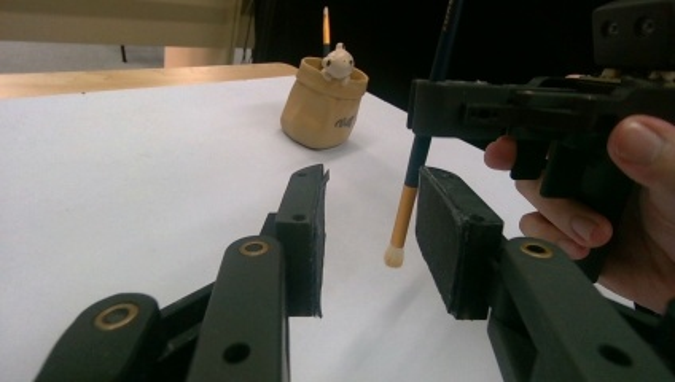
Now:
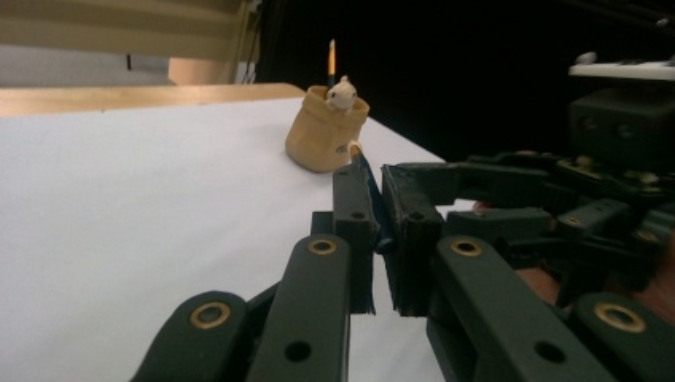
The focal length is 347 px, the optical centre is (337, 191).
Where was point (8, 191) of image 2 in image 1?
out of view
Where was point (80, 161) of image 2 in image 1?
[58, 145]
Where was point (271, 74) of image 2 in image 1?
[268, 54]
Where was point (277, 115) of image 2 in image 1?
[273, 92]
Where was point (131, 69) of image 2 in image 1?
[126, 61]
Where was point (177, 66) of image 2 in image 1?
[172, 54]
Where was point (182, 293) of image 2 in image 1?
[169, 280]
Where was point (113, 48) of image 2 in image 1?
[105, 39]
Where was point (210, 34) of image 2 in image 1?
[204, 19]
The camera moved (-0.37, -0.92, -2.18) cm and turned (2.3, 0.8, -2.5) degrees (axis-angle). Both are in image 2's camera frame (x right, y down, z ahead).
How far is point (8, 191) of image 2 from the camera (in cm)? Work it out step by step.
Match in image 1: out of view, so can't triangulate
Depth ≈ 22.8 cm
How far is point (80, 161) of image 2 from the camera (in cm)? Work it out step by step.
Match in image 1: (58, 145)
Lens distortion: small
With the camera's turn undone = (58, 145) rotated by (-2.3, -0.8, 2.5) degrees = (53, 146)
Parallax in x = 53 − 80 = -27 px
Pixels from centre = 53 − 337 = -284 px
Depth = (focal length × move right − pixels from centre × move ahead) / parallax = (347 × (-0.37) − (-284) × (-2.18)) / (-27) = (-128.39 − 619.12) / (-27) = -747.51 / (-27) = 27.7 cm
